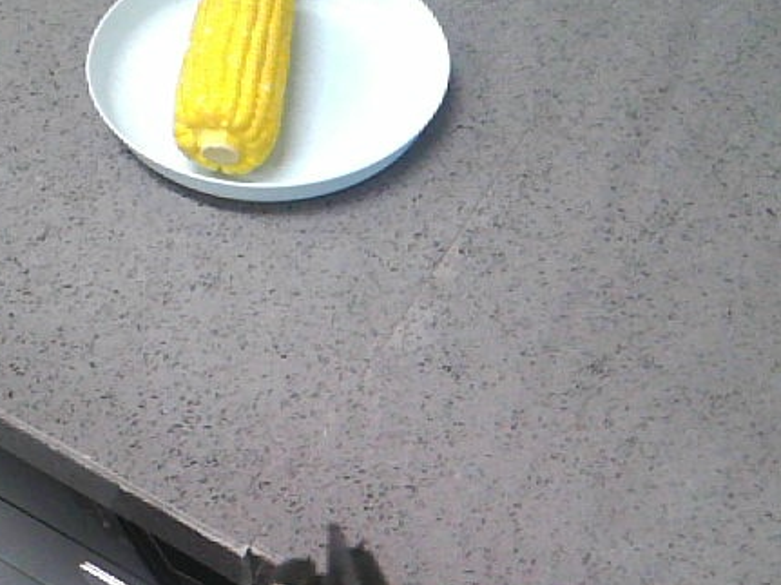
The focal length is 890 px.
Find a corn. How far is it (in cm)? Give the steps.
Pixel: (236, 64)
Edge pixels: (183, 63), (288, 74)
Apparent size = sqrt((288 - 183)**2 + (74 - 63)**2) = 106 px
Physical size ~ 5.0 cm
Distance from the camera = focal length * physical size / apparent size = 890 * 5.0 / 106 = 42.0 cm
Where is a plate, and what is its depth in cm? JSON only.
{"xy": [366, 95], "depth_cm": 46.9}
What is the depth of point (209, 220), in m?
0.425
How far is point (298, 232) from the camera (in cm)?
42.1
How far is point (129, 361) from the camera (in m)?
0.380
